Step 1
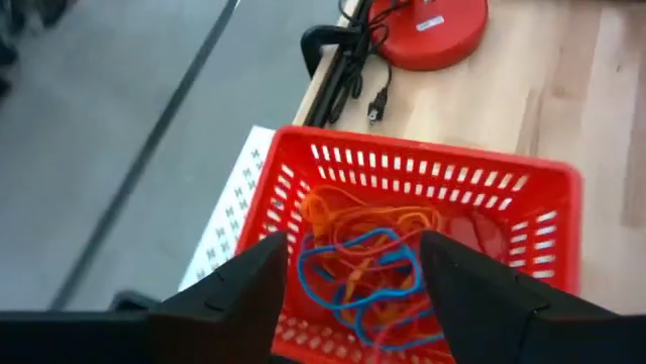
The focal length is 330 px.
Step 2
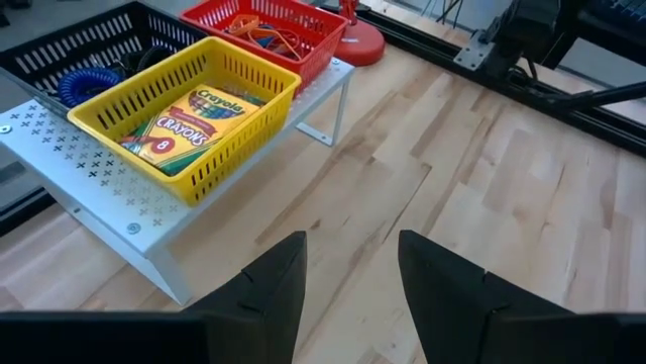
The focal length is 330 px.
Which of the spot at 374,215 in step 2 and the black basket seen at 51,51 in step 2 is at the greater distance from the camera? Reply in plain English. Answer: It would be the spot at 374,215 in step 2.
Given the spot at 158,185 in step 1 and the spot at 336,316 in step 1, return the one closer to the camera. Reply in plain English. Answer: The spot at 336,316 in step 1 is closer.
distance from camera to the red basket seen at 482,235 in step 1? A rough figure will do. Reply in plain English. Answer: Approximately 0.19 metres.
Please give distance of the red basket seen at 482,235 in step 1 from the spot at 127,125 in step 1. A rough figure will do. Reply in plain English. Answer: They're about 1.85 metres apart.
